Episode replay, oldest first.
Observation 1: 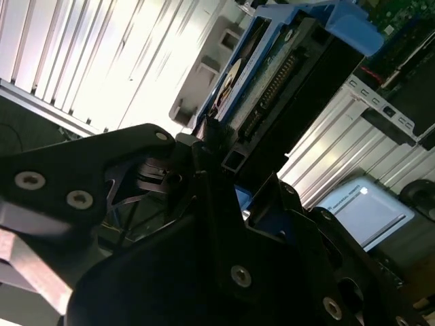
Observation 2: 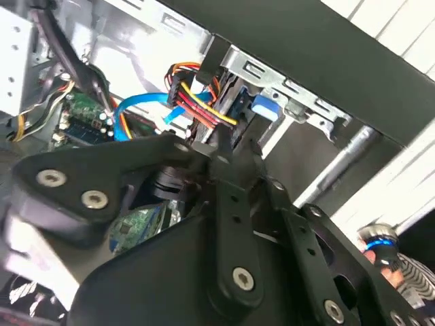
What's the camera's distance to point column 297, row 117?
17.1 cm
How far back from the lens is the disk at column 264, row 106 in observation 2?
16.1 cm
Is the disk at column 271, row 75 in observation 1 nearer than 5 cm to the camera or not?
No
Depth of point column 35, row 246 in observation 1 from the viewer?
6.4 cm
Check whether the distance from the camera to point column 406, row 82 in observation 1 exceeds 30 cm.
Yes
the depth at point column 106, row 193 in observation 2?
7.5 cm
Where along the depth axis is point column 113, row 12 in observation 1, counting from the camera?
47.1 cm
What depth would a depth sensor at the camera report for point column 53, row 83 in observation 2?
26.7 cm
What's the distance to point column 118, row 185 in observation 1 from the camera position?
9.7 cm
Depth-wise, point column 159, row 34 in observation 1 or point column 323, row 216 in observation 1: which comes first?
Point column 323, row 216 in observation 1
